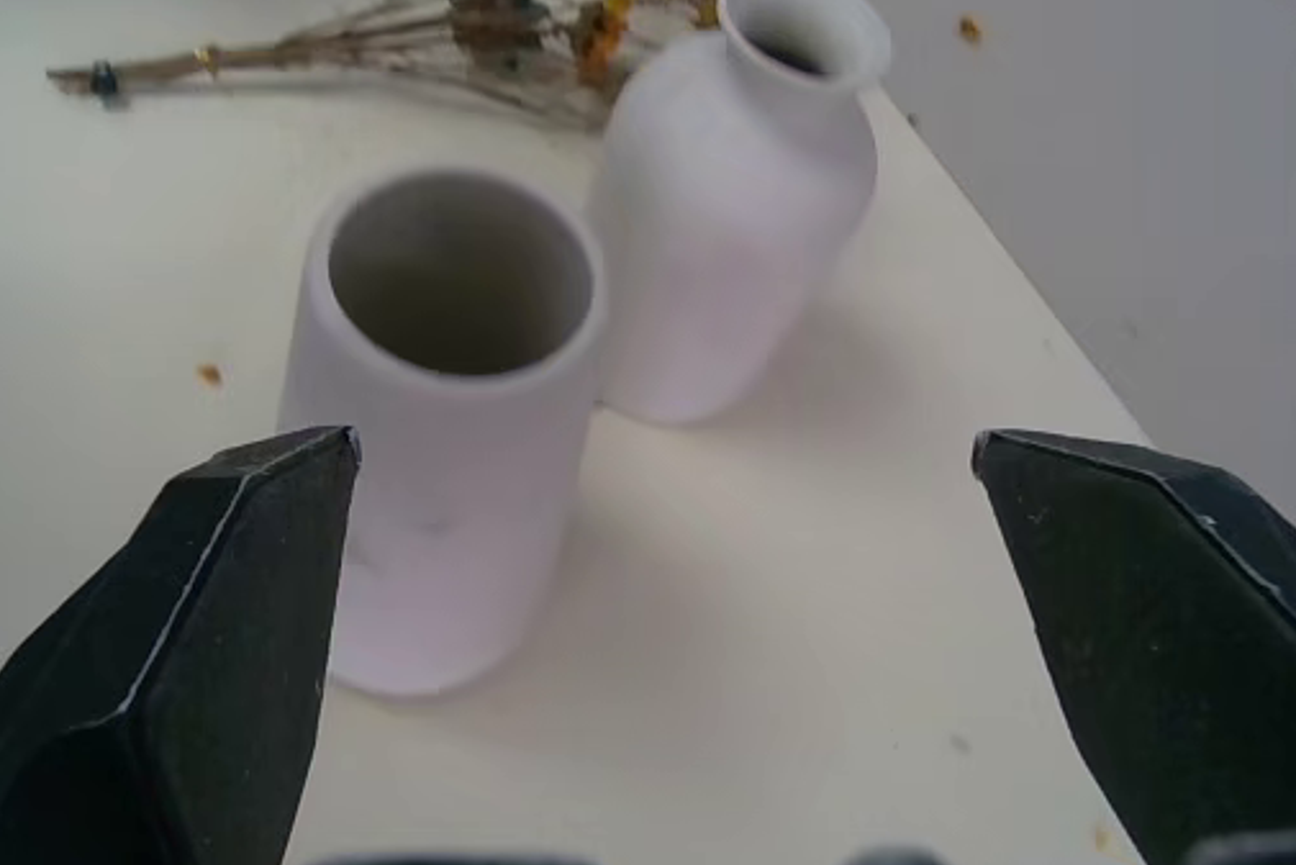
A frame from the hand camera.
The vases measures 6 cm across.
